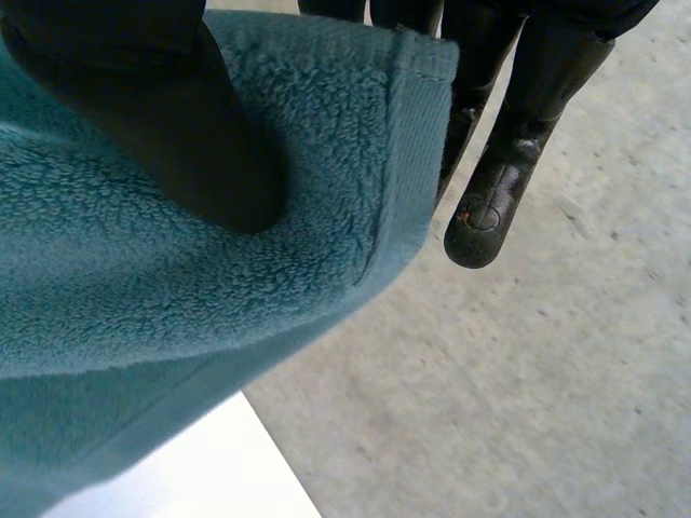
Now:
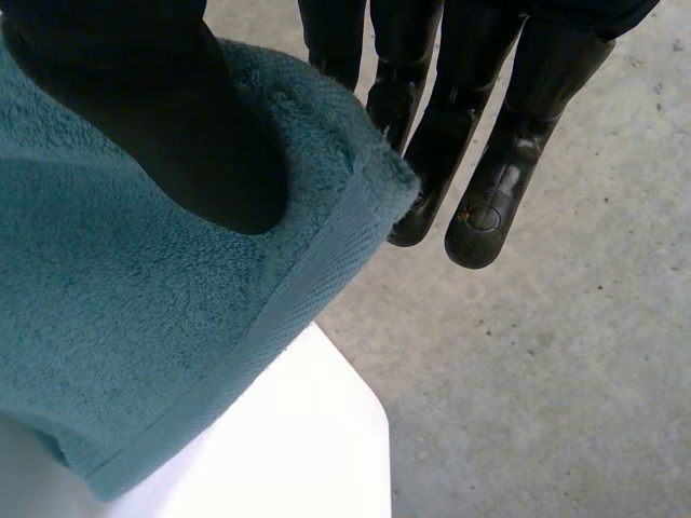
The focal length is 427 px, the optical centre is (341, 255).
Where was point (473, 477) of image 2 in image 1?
out of view
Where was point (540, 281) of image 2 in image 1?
[570, 496]
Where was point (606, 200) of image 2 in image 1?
[637, 411]
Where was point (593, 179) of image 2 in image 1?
[620, 388]
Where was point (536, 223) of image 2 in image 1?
[561, 430]
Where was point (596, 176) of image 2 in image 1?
[624, 384]
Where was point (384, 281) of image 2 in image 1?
[398, 477]
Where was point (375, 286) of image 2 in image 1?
[388, 482]
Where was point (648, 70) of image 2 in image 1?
[667, 283]
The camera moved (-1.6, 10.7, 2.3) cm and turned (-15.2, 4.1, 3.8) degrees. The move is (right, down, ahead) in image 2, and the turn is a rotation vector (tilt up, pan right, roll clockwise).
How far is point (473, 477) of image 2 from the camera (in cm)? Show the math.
In image 1: out of view, so can't triangulate
Depth by eye: about 71.9 cm
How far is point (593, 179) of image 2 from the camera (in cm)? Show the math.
In image 1: (620, 388)
Lens distortion: small
With the camera's turn undone = (620, 388) rotated by (15.2, -4.1, -3.8) degrees = (573, 252)
Disparity in y = 252 - 179 = 73 px
Pixels from centre = 252 - 255 = -3 px
Depth = (focal length * move down - pixels from centre * move ahead) / disparity = (427 * 10.7 - (-3) * 2.3) / 73 = (4568.9 - (-6.9)) / 73 = 4575.8 / 73 = 62.7 cm
